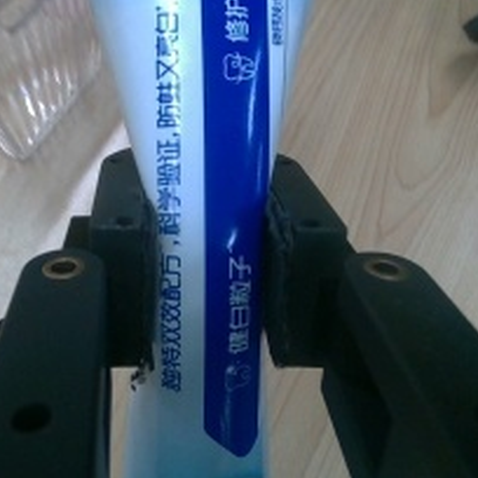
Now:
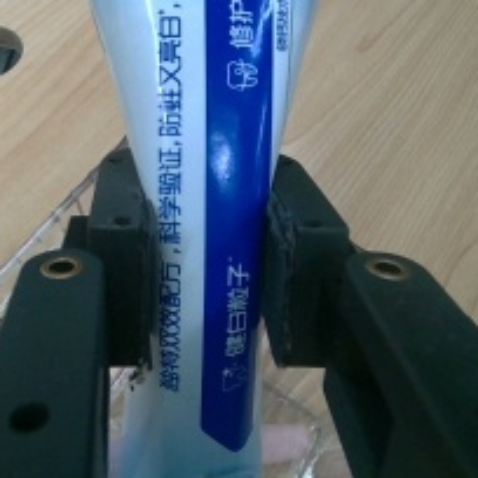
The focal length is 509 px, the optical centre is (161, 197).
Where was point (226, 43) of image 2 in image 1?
moved
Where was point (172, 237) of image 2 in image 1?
moved
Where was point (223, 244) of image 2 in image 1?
moved
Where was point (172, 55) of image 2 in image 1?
moved
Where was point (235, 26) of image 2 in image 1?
moved
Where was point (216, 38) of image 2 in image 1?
moved
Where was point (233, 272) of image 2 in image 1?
moved
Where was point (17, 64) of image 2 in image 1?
out of view
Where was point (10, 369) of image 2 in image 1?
on the gripper
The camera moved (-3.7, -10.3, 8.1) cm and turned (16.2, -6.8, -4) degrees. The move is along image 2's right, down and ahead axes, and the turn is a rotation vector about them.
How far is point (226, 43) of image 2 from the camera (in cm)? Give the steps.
Match in image 1: it moved, so can't triangulate
Depth by eye ≈ 8.2 cm
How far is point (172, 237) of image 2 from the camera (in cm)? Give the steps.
Match in image 1: it moved, so can't triangulate
Depth by eye ≈ 8.9 cm
